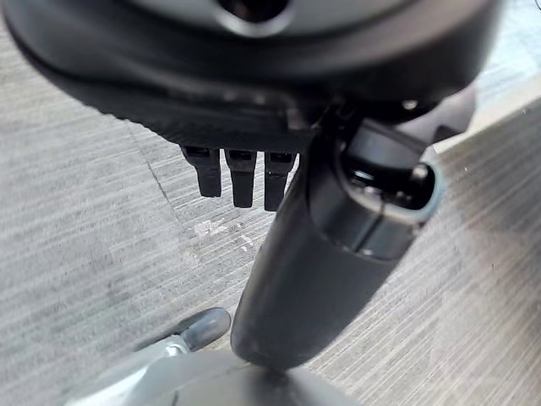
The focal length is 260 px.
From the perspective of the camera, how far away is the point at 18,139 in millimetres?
565

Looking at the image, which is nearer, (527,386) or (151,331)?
(151,331)

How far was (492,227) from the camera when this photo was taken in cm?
88.1

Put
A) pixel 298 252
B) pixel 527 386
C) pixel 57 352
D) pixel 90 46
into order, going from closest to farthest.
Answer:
pixel 90 46 → pixel 298 252 → pixel 57 352 → pixel 527 386

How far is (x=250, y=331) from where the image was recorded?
0.316 ft

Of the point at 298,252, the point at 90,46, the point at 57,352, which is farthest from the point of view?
the point at 57,352

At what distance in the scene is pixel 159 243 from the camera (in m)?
0.588

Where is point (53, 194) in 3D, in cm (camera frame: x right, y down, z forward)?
(-49.5, -3.9, 55.7)

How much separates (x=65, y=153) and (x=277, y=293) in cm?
72.2

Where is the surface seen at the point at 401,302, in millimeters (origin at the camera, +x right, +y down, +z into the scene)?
(333, 248, 717)

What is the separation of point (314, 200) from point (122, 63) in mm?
47

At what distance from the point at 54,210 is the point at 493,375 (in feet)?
4.002

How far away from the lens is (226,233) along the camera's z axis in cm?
63.2

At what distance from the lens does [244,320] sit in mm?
99

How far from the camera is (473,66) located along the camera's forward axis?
5.1 centimetres

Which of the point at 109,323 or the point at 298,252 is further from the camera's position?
the point at 109,323

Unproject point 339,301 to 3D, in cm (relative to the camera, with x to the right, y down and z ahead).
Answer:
(1.6, 2.5, 7.2)

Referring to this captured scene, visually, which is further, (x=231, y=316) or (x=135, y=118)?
(x=231, y=316)

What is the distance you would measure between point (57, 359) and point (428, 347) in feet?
2.843

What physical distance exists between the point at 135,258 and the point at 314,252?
61.1cm

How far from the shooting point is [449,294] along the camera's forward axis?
766 millimetres

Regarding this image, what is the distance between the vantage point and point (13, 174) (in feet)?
1.795

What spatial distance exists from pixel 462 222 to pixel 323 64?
99.6cm
